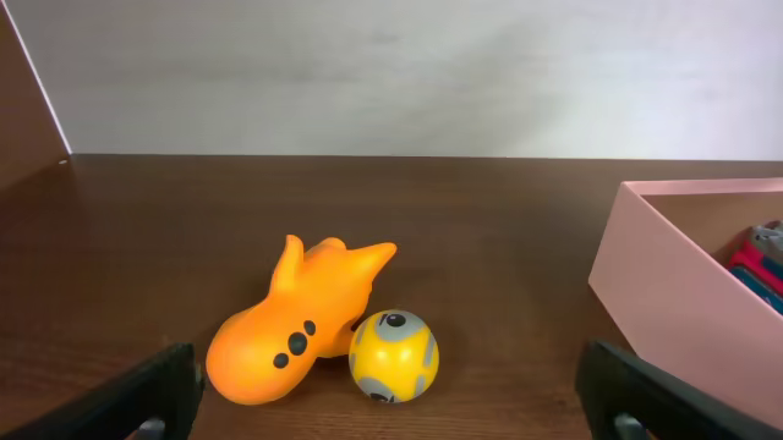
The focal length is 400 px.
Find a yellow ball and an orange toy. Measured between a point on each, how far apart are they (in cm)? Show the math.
Yellow ball: at (393, 355), depth ≈ 23.4 cm
Orange toy: at (291, 330), depth ≈ 24.9 cm
Offset across the image ≈ 6.5 cm
Depth offset = 24.9 - 23.4 = 1.5 cm
Distance = √(offset across the image² + depth offset²) = √(6.5² + 1.5²) = 6.7 cm
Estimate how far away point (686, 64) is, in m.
0.53
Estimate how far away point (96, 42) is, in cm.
55.4
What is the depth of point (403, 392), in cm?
23.9
